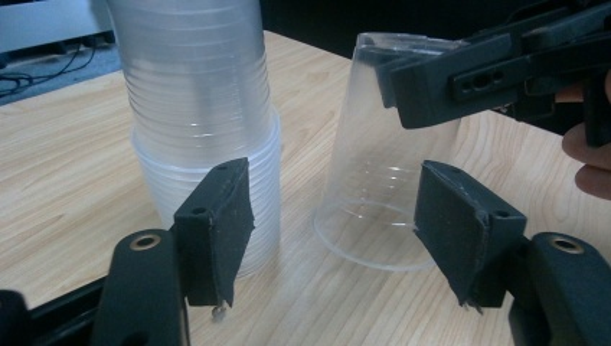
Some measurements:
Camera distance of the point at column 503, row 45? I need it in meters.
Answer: approx. 0.103 meters
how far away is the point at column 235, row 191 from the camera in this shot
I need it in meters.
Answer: approx. 0.087 meters
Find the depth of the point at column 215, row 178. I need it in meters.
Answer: approx. 0.090 meters
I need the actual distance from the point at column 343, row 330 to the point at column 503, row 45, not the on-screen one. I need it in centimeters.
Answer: approx. 15.4 centimeters
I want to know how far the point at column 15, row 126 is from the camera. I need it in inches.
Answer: approx. 11.5 inches
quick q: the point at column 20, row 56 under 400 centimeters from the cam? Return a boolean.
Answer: true
